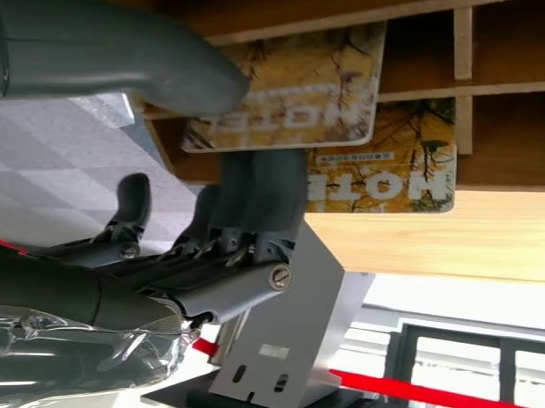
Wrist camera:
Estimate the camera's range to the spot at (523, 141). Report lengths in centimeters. 13.6 centimeters
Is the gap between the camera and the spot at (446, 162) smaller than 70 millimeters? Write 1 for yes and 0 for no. 0
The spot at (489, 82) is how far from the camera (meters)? 0.117 meters
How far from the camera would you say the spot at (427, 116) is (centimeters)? 13.5 centimeters
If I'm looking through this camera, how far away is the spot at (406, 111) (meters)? 0.138 meters
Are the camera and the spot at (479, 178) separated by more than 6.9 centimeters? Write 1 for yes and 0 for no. 1
